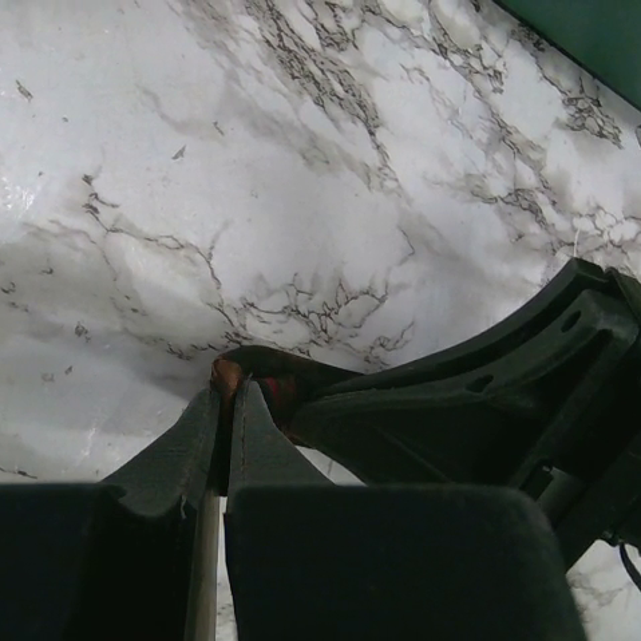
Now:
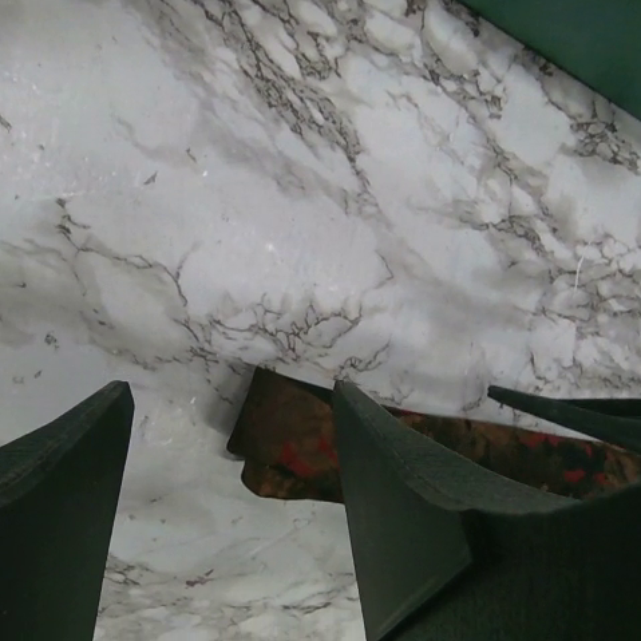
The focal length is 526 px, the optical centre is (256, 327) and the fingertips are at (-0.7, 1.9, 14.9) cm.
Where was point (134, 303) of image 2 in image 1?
[167, 287]
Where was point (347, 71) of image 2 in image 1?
[363, 43]
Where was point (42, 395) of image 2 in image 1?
[74, 393]
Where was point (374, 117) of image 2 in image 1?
[390, 90]
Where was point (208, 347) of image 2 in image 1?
[242, 332]
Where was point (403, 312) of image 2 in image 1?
[425, 288]
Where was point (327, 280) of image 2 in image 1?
[354, 257]
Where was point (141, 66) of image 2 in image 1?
[164, 33]
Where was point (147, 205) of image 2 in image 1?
[177, 181]
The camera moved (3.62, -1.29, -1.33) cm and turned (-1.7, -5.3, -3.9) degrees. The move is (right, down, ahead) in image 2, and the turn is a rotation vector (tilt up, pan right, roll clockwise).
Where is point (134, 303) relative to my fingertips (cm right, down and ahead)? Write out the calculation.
Same point in image 1: (167, 287)
Lens distortion: small
Without the rotation = (167, 287) rotated by (1.7, 5.3, 3.9) degrees = (220, 268)
Parallax in x = 220 - 134 = 86 px
Pixels from centre = 220 - 256 = -36 px
Depth = (focal length · move right - pixels from centre · move ahead) / parallax = (526 · 3.62 - (-36) · (-1.33)) / 86 = (1904.12 - 47.88) / 86 = 1856.24 / 86 = 21.6 cm
Right of the camera = (x - centre x) · depth / focal length = (134 - 256) · 21.6 / 526 = -5.0 cm
Down from the camera = (y - centre y) · depth / focal length = (303 - 327) · 21.6 / 526 = -1.0 cm
Offset = (right, down, depth) - fingertips = (-5.0, -1.0, 21.6) - (-0.7, 1.9, 14.9) = (-4.3, -2.9, 6.7) cm
Would closing now pinch that exact spot? no
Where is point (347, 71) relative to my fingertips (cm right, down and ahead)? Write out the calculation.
Same point in image 1: (363, 43)
Lens distortion: small
Without the rotation = (363, 43) rotated by (1.7, 5.3, 3.9) degrees = (438, 25)
Parallax in x = 438 - 347 = 91 px
Pixels from centre = 438 - 256 = 182 px
Depth = (focal length · move right - pixels from centre · move ahead) / parallax = (526 · 3.62 - 182 · (-1.33)) / 91 = (1904.12 - (-242.06)) / 91 = 2146.18 / 91 = 23.6 cm
Right of the camera = (x - centre x) · depth / focal length = (347 - 256) · 23.6 / 526 = 4.1 cm
Down from the camera = (y - centre y) · depth / focal length = (71 - 327) · 23.6 / 526 = -11.5 cm
Offset = (right, down, depth) - fingertips = (4.1, -11.5, 23.6) - (-0.7, 1.9, 14.9) = (4.8, -13.4, 8.7) cm
Would closing now pinch that exact spot? no
